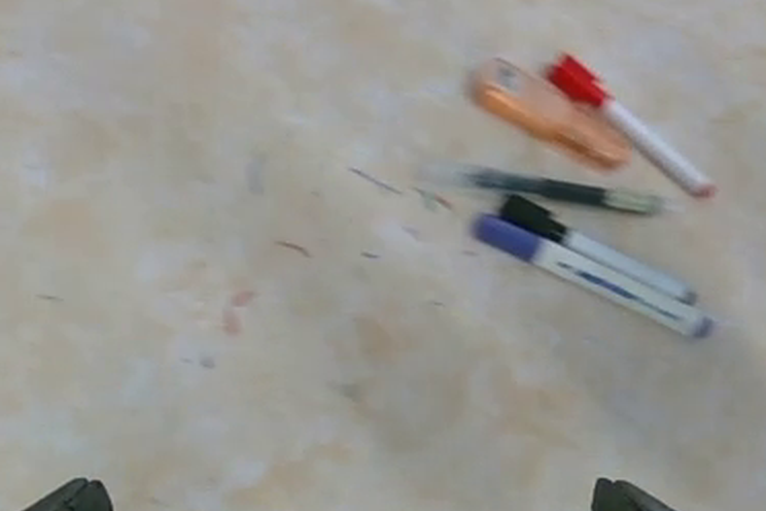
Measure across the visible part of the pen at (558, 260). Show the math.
Physical size ≈ 12.5 cm
Edges: (474, 222), (710, 330)
Size in pixels = sqrt((710 - 474)^2 + (330 - 222)^2) = 260 px
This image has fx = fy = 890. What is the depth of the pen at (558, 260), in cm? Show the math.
Distance = focal length * physical size / size in pixels = 890 * 12.5 / 260 = 42.8 cm
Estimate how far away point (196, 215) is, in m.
0.360
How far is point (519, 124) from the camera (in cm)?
43.7
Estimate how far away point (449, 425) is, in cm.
36.3
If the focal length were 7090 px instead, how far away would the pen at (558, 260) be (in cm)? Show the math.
Distance = focal length * physical size / size in pixels = 7090 * 12.5 / 260 = 340.9 cm
